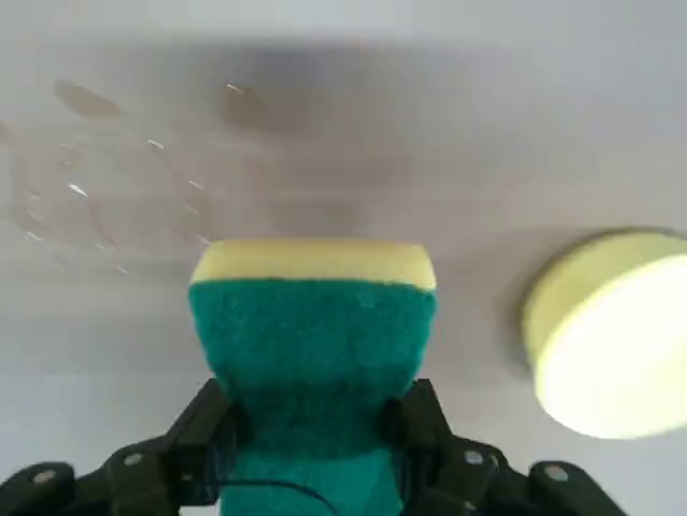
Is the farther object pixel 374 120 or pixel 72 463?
pixel 72 463

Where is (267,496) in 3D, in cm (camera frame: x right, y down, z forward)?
(-2.4, 7.2, 12.7)

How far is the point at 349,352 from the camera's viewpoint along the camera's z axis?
0.362 feet

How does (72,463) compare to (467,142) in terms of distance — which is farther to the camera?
(72,463)

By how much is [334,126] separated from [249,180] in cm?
4.6

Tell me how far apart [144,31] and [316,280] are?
12.8cm

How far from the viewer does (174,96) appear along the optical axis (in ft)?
0.558

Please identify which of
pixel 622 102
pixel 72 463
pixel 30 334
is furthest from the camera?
pixel 72 463

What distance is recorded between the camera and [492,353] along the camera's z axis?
0.260 metres

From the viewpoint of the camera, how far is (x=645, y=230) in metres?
0.220

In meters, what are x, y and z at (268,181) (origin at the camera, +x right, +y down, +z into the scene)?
(-0.036, -0.038, 0.192)

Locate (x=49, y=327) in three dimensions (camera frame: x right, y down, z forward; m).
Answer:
(-0.163, 0.036, 0.226)

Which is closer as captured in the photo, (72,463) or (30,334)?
(30,334)

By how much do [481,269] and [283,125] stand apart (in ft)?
0.418

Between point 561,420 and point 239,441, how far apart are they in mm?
179

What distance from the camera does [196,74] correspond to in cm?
16.7

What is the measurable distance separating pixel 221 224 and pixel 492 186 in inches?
5.22

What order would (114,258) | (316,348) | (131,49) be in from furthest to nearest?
(114,258) > (131,49) > (316,348)

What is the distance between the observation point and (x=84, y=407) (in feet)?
0.853

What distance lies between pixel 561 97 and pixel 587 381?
0.139m

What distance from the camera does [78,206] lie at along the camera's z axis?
0.192m

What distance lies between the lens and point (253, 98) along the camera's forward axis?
0.173 metres

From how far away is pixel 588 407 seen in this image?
0.714 feet
